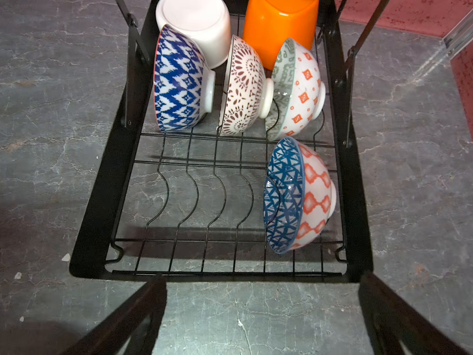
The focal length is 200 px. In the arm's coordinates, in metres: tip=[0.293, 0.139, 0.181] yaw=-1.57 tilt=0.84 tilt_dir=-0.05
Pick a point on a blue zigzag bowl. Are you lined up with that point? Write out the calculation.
Blue zigzag bowl: pixel (179, 80)
Going straight down, the gripper lands at: (250, 266)
Error right in the picture ≈ -0.078 m
Error up in the picture ≈ 0.171 m
Picture right, in the arm's axes = (cos(yaw), sin(yaw)) = (cos(-1.57), sin(-1.57)) = (0.001, -1.000)
Picture up, in the arm's axes = (-sin(yaw), cos(yaw)) = (1.000, 0.001)
Move = error right × picture right + error up × picture up = -0.078 × (0.001, -1.000) + 0.171 × (1.000, 0.001) = (0.171, 0.078) m
New position = tip + move = (0.293, 0.139) + (0.171, 0.078) = (0.464, 0.217) m
Distance to move = √(0.171² + 0.078²) = 0.188 m
Lined up (within 0.02 m)? 0.188 ≥ 0.02, so no
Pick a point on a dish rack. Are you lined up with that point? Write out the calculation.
Dish rack: pixel (103, 200)
Going straight down, the gripper lands at: (250, 266)
Error right in the picture ≈ -0.153 m
Error up in the picture ≈ 0.063 m
Picture right, in the arm's axes = (cos(yaw), sin(yaw)) = (cos(-1.57), sin(-1.57)) = (0.001, -1.000)
Picture up, in the arm's axes = (-sin(yaw), cos(yaw)) = (1.000, 0.001)
Move = error right × picture right + error up × picture up = -0.153 × (0.001, -1.000) + 0.063 × (1.000, 0.001) = (0.063, 0.153) m
New position = tip + move = (0.293, 0.139) + (0.063, 0.153) = (0.356, 0.292) m
Distance to move = √(0.063² + 0.153²) = 0.165 m
Lined up (within 0.02 m)? 0.165 ≥ 0.02, so no
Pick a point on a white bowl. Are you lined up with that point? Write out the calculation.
White bowl: pixel (198, 21)
Going straight down, the gripper lands at: (250, 266)
Error right in the picture ≈ -0.078 m
Error up in the picture ≈ 0.292 m
Picture right, in the arm's axes = (cos(yaw), sin(yaw)) = (cos(-1.57), sin(-1.57)) = (0.001, -1.000)
Picture up, in the arm's axes = (-sin(yaw), cos(yaw)) = (1.000, 0.001)
Move = error right × picture right + error up × picture up = -0.078 × (0.001, -1.000) + 0.292 × (1.000, 0.001) = (0.292, 0.078) m
New position = tip + move = (0.293, 0.139) + (0.292, 0.078) = (0.585, 0.217) m
Distance to move = √(0.292² + 0.078²) = 0.302 m
Lined up (within 0.02 m)? 0.302 ≥ 0.02, so no
